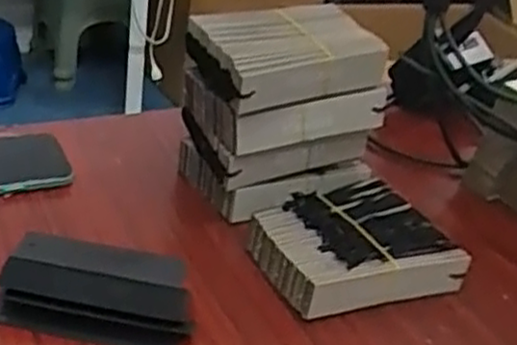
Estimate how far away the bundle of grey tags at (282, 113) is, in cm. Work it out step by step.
Edge pixels: (244, 11), (244, 222)
Real size: about 17.3 cm
Size in the image = 222 - 11 = 211 px
Focal length: about 760 px
Depth = focal length * real size / size in the image = 760 * 17.3 / 211 = 62.3 cm
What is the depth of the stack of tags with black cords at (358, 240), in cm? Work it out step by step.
Edge pixels: (256, 265), (440, 230)
Real size: about 14.1 cm
Size in the image = sqrt((440 - 256)^2 + (265 - 230)^2) = 187 px
Depth = focal length * real size / size in the image = 760 * 14.1 / 187 = 57.3 cm
